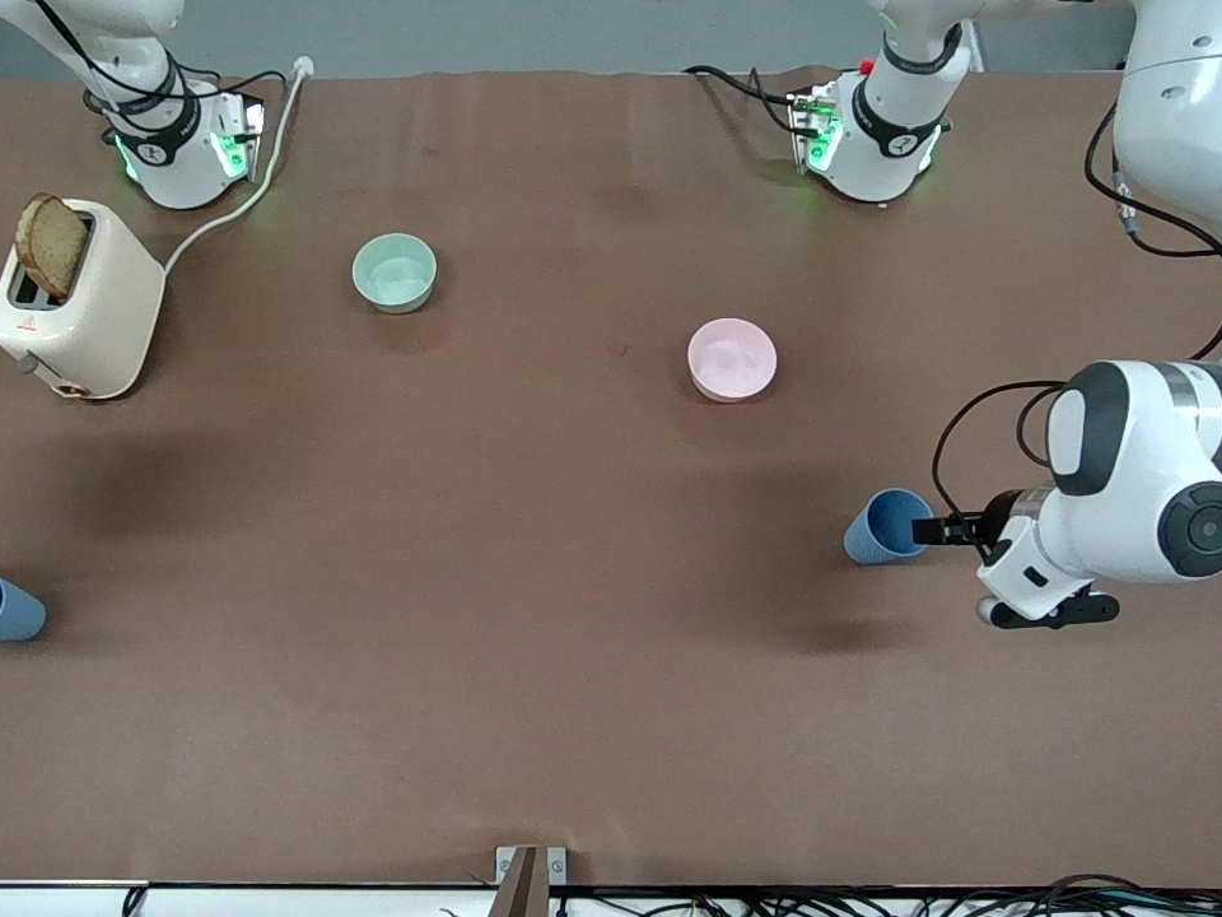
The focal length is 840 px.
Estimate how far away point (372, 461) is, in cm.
114.8
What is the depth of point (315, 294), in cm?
124.8
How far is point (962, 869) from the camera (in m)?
0.956
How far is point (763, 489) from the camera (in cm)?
112.0
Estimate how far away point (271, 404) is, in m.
1.181
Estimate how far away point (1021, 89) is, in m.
1.353
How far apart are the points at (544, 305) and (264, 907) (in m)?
0.853
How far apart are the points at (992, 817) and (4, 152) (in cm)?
169.5
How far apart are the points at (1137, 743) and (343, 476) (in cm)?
103.6
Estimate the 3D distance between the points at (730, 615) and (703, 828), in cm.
25.2
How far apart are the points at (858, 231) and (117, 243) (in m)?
1.053
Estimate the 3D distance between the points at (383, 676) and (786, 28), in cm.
230.7
